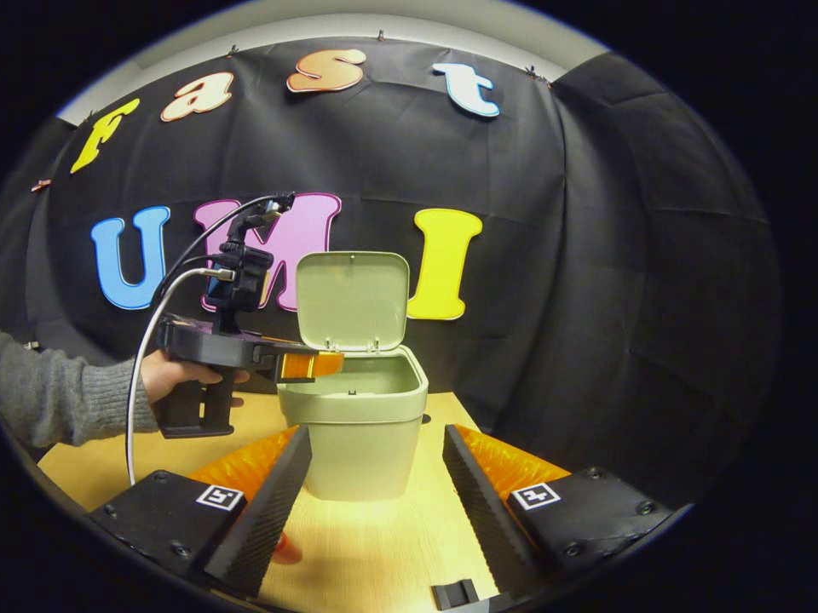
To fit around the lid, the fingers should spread 190mm.
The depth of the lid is 452mm.
